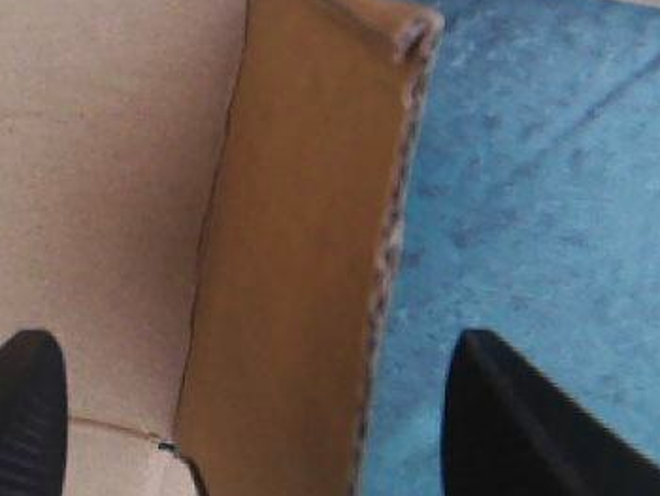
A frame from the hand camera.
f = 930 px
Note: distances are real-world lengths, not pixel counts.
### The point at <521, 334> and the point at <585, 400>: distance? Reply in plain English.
It comes to 1.8 centimetres.

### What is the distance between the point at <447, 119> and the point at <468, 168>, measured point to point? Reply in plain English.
1.0 centimetres or so.

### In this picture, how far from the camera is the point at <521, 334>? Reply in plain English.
About 18.7 centimetres from the camera.

